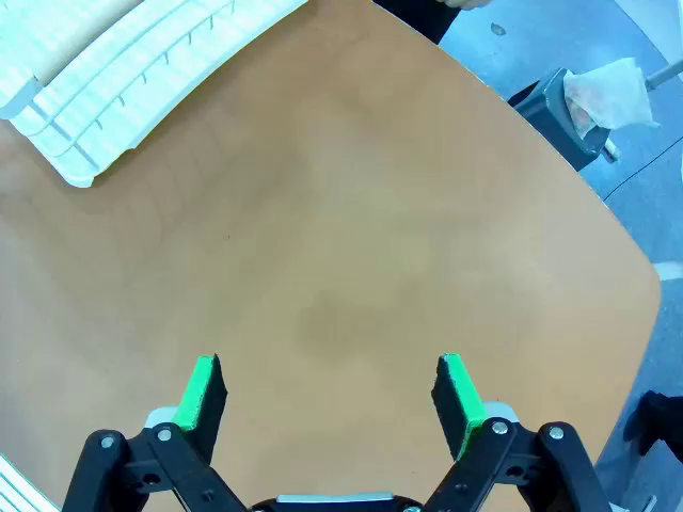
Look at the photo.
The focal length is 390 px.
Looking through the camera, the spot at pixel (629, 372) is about 36 centimeters away.
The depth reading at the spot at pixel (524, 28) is 130 centimeters.
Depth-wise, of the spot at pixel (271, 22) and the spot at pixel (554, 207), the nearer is the spot at pixel (271, 22).
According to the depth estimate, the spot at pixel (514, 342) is 33 centimeters from the camera.
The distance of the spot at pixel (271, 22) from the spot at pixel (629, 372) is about 54 centimeters.
